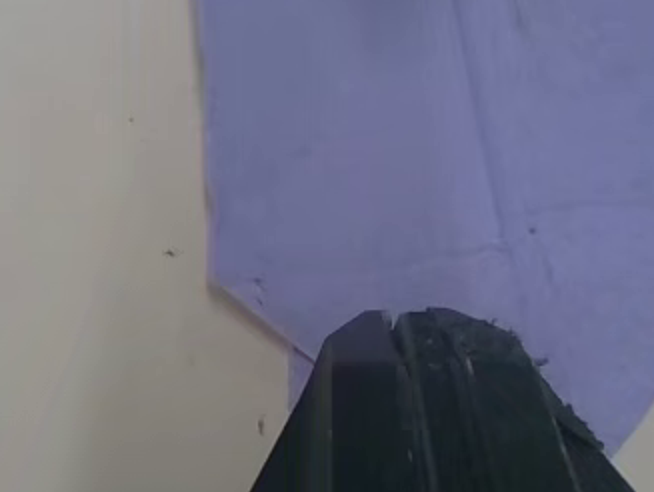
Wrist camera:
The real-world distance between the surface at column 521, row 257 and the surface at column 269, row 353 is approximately 4 cm.
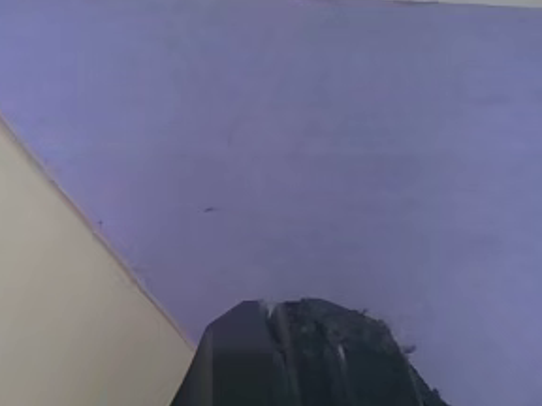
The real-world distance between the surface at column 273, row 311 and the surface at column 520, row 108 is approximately 6 cm.
